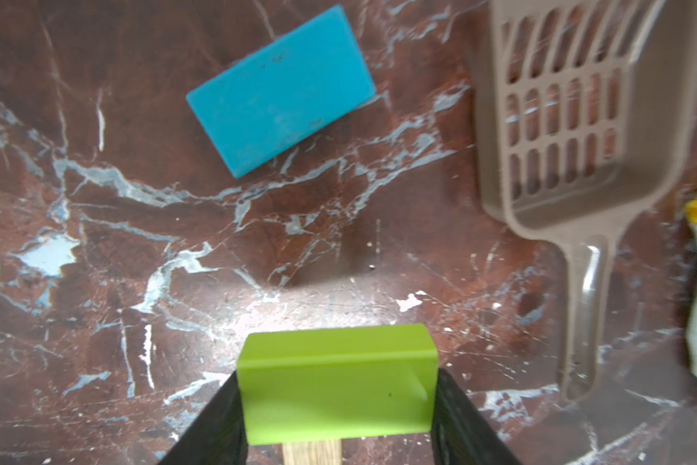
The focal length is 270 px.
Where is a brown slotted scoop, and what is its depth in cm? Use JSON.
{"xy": [578, 111], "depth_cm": 13.0}
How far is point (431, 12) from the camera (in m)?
0.111
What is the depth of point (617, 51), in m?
0.122
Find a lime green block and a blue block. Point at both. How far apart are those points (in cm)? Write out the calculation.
Lime green block: at (335, 383), depth ≈ 8.2 cm
Blue block: at (279, 90), depth ≈ 9.7 cm
Gap across the image ≈ 9.1 cm
Depth gap = 9.7 − 8.2 = 1.5 cm
Total distance = √(gap across the image² + depth gap²) = √(9.1² + 1.5²) = 9.2 cm
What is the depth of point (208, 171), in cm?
11.2
